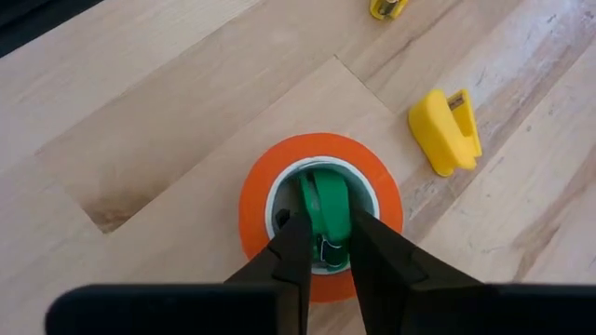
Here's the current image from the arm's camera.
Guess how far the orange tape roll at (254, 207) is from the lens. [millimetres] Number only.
105

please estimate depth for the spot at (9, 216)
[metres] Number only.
0.114

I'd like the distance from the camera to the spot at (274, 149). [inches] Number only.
4.4

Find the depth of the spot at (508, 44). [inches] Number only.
6.7

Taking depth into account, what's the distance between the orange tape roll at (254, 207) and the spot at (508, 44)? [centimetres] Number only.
17.4

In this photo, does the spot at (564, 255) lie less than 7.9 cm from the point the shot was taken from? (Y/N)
N.

